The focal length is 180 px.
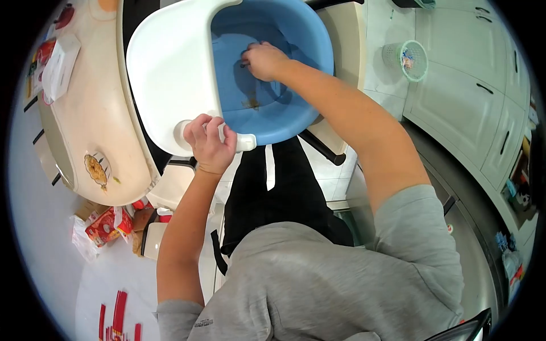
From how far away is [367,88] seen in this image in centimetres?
97.8

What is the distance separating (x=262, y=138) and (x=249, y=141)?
3.2cm

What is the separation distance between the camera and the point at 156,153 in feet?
1.371

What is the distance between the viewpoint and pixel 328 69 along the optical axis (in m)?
0.298

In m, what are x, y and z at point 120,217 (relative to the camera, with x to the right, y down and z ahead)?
(-1.170, 0.369, 0.869)

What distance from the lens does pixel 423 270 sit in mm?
100

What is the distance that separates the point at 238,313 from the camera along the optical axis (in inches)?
6.47

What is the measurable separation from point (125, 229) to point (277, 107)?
143.8 centimetres

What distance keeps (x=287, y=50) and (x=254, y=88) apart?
14.2cm

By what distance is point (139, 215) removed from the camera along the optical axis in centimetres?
114.0

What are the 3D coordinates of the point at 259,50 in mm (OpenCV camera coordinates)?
(-35, -247, 307)

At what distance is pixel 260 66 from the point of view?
0.998 feet

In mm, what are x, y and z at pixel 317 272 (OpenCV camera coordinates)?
(51, 131, 186)

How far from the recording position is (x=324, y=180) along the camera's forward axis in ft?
4.855

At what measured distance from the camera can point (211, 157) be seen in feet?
1.087
